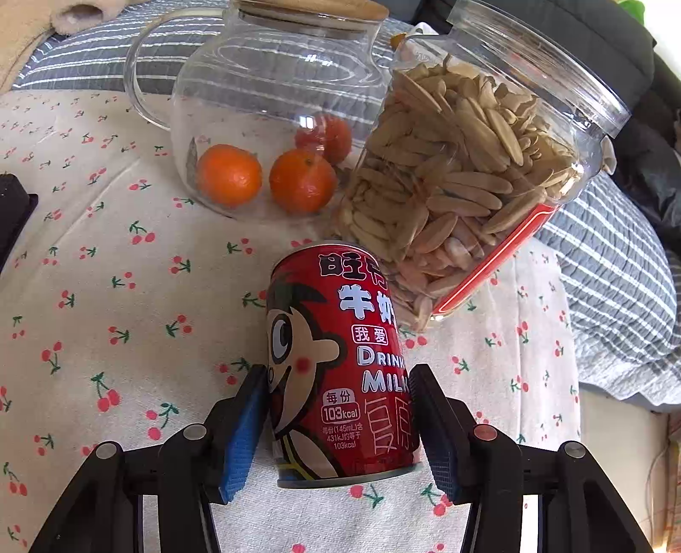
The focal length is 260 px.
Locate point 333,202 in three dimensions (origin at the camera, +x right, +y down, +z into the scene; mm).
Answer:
(-4, -47, 175)

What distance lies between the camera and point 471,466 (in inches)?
2.40

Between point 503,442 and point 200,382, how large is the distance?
0.113 m

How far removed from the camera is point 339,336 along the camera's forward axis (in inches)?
3.61

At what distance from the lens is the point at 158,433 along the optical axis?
0.096m

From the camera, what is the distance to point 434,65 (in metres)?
0.085

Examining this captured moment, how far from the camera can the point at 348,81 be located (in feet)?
0.392

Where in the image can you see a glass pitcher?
(264, 106)

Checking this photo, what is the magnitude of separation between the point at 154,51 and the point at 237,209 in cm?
25.4

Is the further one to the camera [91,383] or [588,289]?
[588,289]

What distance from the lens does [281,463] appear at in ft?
0.276

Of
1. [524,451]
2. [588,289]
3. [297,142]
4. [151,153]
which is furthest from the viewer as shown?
[588,289]

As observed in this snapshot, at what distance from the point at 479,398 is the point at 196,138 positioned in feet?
0.689

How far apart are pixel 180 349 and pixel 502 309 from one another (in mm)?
190

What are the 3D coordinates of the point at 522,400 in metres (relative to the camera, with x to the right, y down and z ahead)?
(0.110, 0.071, 0.152)

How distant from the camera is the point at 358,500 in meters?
0.103

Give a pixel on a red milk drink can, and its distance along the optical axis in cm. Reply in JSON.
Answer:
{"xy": [333, 323], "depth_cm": 9.3}

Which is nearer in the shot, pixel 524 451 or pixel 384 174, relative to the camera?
pixel 524 451

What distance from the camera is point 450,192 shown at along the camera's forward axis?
0.334ft
